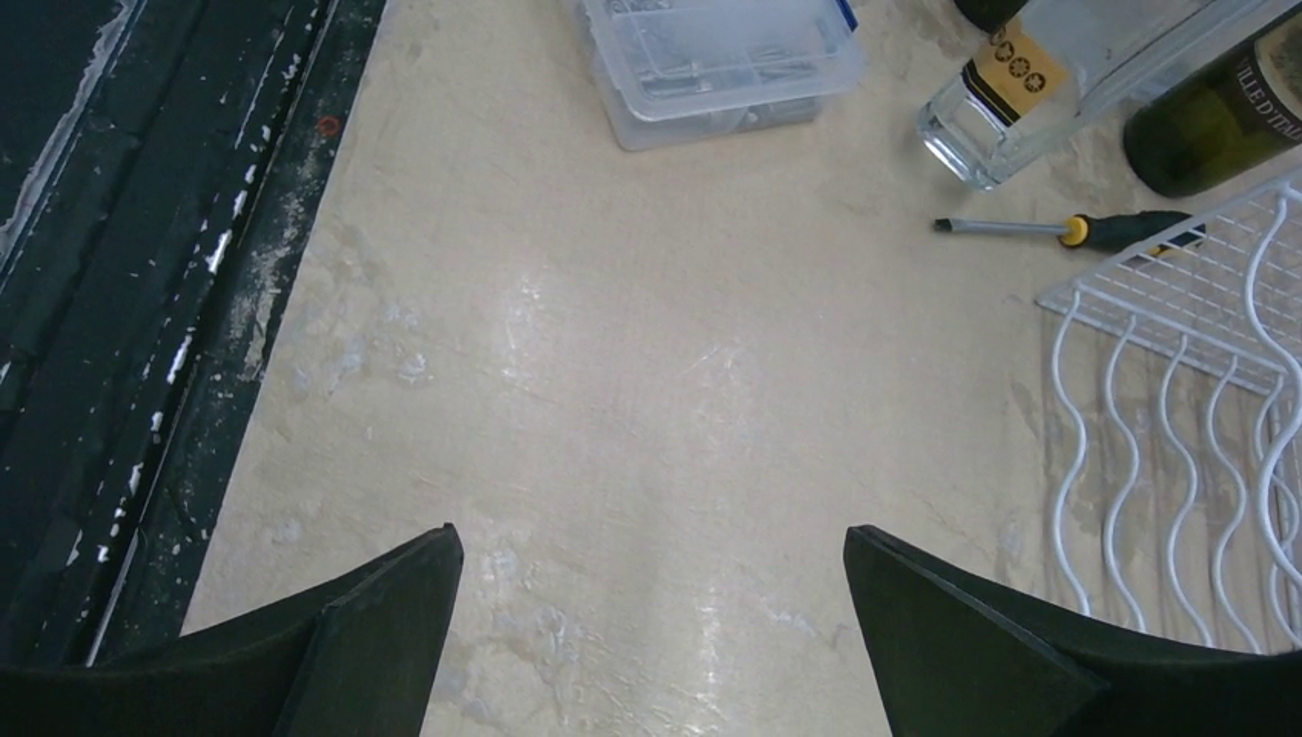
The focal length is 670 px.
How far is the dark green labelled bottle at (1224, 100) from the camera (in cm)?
42.3
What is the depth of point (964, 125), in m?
0.349
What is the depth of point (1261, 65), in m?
0.388
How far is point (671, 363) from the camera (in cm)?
31.2
